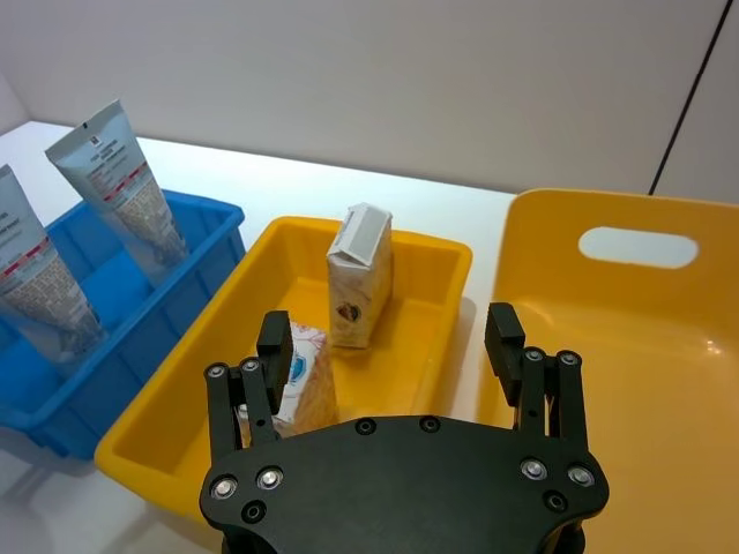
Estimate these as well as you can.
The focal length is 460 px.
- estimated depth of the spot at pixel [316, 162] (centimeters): 62.3
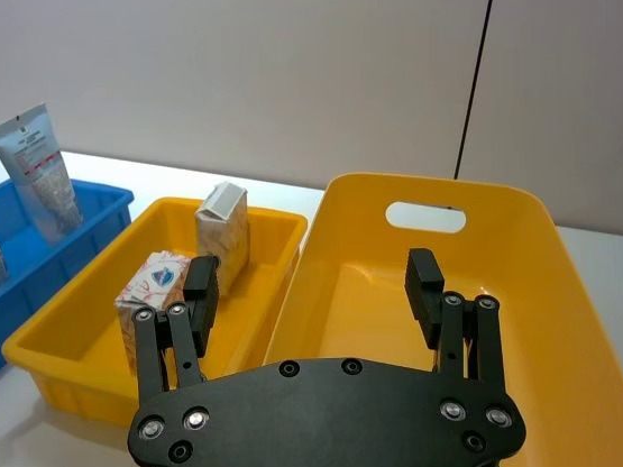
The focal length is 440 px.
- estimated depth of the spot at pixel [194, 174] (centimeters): 71.4
